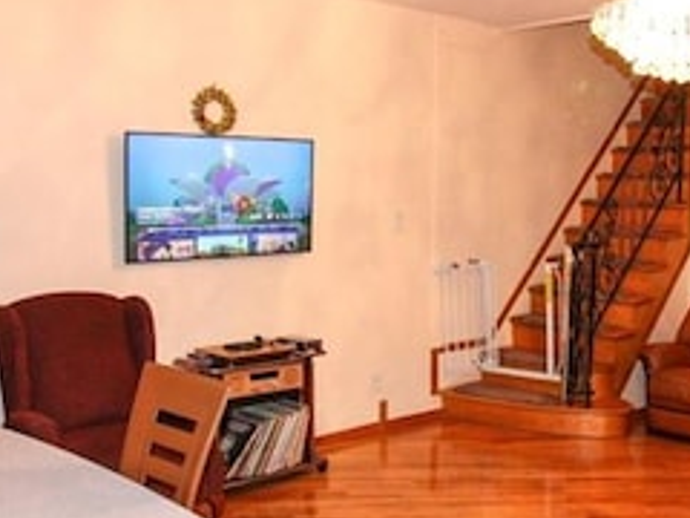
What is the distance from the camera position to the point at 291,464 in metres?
4.76

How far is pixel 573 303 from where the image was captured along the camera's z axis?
5.84 m

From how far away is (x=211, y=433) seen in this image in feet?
7.38

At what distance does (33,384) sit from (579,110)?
497 centimetres

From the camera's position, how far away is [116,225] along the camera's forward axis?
178 inches

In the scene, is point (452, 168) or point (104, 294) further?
point (452, 168)

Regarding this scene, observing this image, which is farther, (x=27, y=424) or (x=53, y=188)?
(x=53, y=188)

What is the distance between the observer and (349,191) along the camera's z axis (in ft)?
18.0

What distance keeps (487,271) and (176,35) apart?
2.87 m

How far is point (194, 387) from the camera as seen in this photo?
238 cm

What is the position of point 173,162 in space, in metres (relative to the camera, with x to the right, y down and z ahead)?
(-0.85, -0.48, 4.59)

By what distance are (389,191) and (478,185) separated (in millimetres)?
930

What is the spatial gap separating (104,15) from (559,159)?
3878 millimetres

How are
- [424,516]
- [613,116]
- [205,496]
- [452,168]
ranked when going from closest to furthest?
1. [205,496]
2. [424,516]
3. [452,168]
4. [613,116]

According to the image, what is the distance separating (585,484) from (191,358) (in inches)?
85.9

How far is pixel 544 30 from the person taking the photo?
683 cm

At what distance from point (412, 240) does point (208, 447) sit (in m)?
3.78

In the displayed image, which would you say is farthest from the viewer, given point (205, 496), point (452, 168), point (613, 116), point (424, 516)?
point (613, 116)

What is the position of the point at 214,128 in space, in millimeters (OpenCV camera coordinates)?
(-677, -686, 4793)

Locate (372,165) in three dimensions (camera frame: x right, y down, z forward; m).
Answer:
(0.18, -0.58, 5.60)

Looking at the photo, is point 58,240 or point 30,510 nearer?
point 30,510

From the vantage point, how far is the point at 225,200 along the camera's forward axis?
4816 mm

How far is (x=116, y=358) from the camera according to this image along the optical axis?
4139 mm
